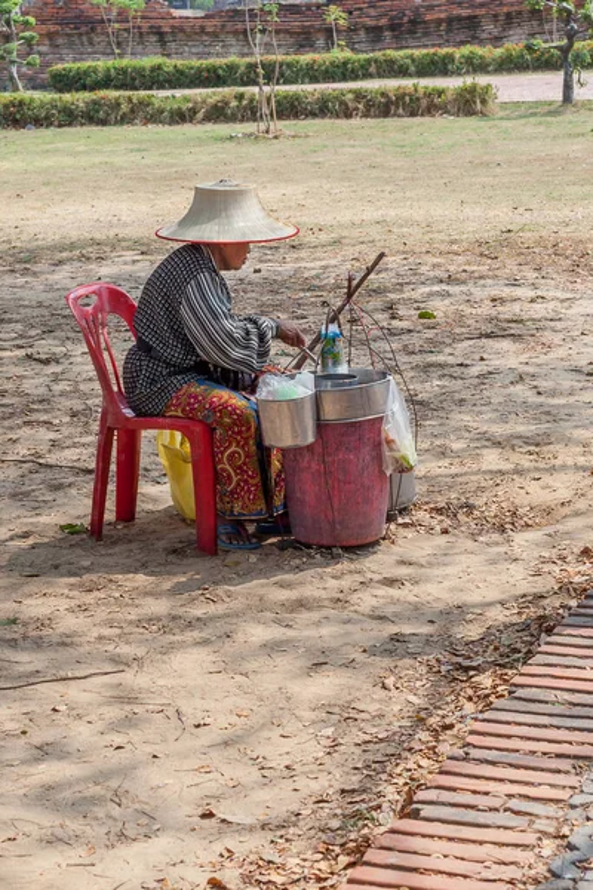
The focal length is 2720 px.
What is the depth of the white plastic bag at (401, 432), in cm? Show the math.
Opposite edges: (392, 376), (400, 472)
Physical span ≈ 34.0 cm
Span in pixels = √((400 - 392)² + (472 - 376)²) = 96 px
Distance from the camera = focal length × physical span / span in pixels = 2720 × 34.0 / 96 = 963.3 cm
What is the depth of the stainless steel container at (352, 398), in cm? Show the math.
Opposite edges: (316, 394), (388, 394)
Physical span ≈ 25.1 cm
Span in pixels = 388 - 316 = 72 px
Distance from the camera = focal length × physical span / span in pixels = 2720 × 25.1 / 72 = 948.2 cm
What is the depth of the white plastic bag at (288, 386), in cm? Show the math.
Opposite edges: (256, 389), (314, 385)
Physical span ≈ 19.7 cm
Span in pixels = √((314 - 256)² + (389 - 385)²) = 58 px
Distance from the camera = focal length × physical span / span in pixels = 2720 × 19.7 / 58 = 923.9 cm
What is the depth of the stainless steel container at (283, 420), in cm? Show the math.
Opposite edges: (259, 420), (316, 420)
Physical span ≈ 19.4 cm
Span in pixels = 316 - 259 = 57 px
Distance from the camera = focal length × physical span / span in pixels = 2720 × 19.4 / 57 = 925.8 cm
